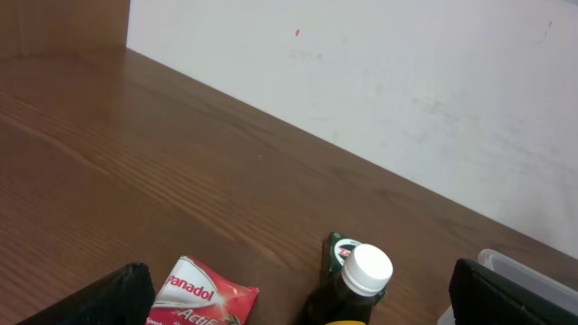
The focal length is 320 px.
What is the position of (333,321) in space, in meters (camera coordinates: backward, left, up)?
(-0.216, -0.031, -0.111)

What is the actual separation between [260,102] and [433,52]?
324mm

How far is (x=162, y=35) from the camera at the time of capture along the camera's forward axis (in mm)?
645

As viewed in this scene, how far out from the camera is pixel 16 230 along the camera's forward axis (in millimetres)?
261

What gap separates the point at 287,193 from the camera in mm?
435

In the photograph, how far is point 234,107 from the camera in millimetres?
616

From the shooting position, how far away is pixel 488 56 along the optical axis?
48.8 cm

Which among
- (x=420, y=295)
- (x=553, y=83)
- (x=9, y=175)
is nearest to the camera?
(x=9, y=175)

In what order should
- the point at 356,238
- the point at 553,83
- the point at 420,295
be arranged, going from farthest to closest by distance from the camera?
the point at 553,83, the point at 356,238, the point at 420,295

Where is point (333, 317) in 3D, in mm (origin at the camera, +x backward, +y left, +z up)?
(-216, -31, -108)

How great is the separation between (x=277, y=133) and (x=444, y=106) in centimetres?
29.4

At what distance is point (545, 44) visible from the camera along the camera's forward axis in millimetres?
461

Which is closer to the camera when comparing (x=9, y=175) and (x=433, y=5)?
(x=9, y=175)

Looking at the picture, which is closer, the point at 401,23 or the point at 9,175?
the point at 9,175

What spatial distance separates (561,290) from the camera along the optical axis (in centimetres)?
28.2

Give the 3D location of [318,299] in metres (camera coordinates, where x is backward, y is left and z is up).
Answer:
(-0.227, -0.022, -0.100)

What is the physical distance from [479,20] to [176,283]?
1.773 feet

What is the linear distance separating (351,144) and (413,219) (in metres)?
0.19

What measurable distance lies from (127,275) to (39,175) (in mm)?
313

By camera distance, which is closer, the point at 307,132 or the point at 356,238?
the point at 356,238

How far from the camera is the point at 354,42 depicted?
0.54 m

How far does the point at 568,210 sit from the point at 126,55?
0.88 meters

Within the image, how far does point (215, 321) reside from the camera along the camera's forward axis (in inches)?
8.46
